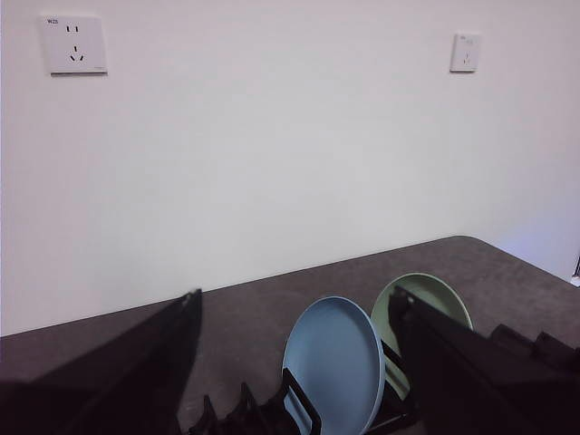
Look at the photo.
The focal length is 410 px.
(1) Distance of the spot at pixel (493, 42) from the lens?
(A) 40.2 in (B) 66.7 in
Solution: A
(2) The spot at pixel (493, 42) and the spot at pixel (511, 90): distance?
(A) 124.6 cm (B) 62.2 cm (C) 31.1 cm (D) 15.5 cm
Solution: D
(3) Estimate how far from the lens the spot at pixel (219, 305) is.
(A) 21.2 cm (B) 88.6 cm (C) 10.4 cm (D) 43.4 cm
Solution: B
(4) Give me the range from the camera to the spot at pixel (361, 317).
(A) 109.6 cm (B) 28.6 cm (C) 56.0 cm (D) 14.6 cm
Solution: C
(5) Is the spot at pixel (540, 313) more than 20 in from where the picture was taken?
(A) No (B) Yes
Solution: B
